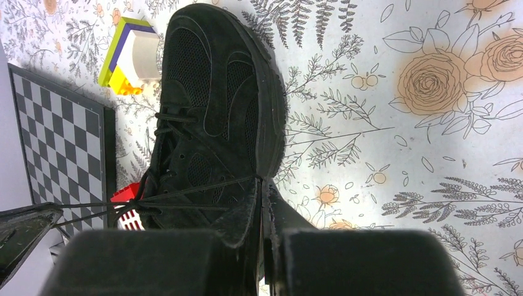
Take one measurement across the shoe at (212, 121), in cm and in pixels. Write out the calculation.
Actual size ≈ 10.4 cm
Opposite edges: (157, 113), (282, 133)
Size in pixels = sqrt((282 - 157)^2 + (133 - 113)^2) = 127 px
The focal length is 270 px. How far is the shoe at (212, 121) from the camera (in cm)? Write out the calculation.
Depth = focal length * actual size / size in pixels = 270 * 10.4 / 127 = 22.1 cm
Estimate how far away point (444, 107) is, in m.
0.179
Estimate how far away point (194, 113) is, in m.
0.204
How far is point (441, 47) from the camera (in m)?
0.173
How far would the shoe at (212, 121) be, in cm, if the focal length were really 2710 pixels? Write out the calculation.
Depth = focal length * actual size / size in pixels = 2710 * 10.4 / 127 = 221.9 cm
